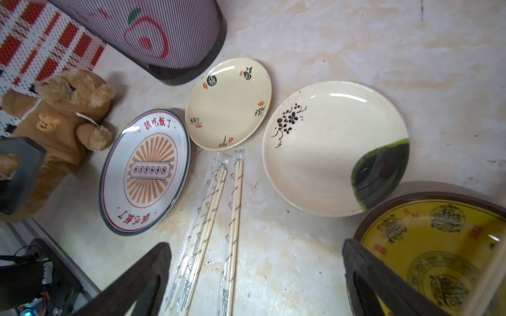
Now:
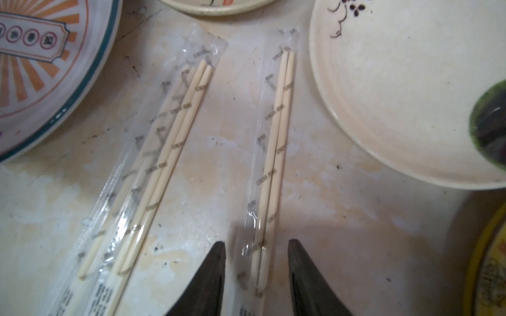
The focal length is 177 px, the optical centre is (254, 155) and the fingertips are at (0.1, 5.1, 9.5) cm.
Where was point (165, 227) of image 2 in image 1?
[212, 251]
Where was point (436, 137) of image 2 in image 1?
[333, 190]
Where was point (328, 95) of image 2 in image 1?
[272, 178]
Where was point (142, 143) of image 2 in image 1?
[200, 210]
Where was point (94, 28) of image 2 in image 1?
[180, 161]
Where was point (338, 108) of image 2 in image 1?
[278, 183]
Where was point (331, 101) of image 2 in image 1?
[274, 180]
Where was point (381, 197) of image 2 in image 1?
[311, 226]
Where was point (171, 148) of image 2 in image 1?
[212, 212]
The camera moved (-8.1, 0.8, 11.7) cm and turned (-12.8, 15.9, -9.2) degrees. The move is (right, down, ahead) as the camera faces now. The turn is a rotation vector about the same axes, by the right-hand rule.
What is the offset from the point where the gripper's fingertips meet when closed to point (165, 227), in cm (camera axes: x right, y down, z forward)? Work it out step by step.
Match in image 1: (212, 251)
Lens distortion: small, but non-square pixels can throw off triangulation
Depth by eye ≈ 11.0 cm
Right of the camera ≈ -5.5 cm
Down from the camera ≈ 4.2 cm
Offset = (right, down, depth) - fingertips = (-5.5, 4.2, 11.0) - (0.1, 5.1, 9.5) = (-5.6, -0.9, 1.5) cm
Would closing now pinch that exact spot? no
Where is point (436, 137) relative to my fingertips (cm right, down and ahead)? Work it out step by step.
Match in image 1: (333, 190)
Lens distortion: small
Corrected for the turn = (333, 190) rotated by (12.8, -15.9, 9.2) degrees = (275, 156)
Shift in x = 275 - 436 = -161 px
Pixels from centre = 275 - 254 = 21 px
Depth = (focal length · move right - pixels from centre · move ahead) / shift = (177 · (-8.1) - 21 · 11.7) / (-161) = (-1433.7 - 245.7) / (-161) = -1679.4 / (-161) = 10.4 cm
Right of the camera = (x - centre x) · depth / focal length = (436 - 254) · 10.4 / 177 = 10.7 cm
Down from the camera = (y - centre y) · depth / focal length = (137 - 155) · 10.4 / 177 = -1.1 cm
Offset = (right, down, depth) - fingertips = (10.7, -1.1, 10.4) - (0.1, 5.1, 9.5) = (10.6, -6.2, 0.9) cm
Would closing now pinch that exact spot? no
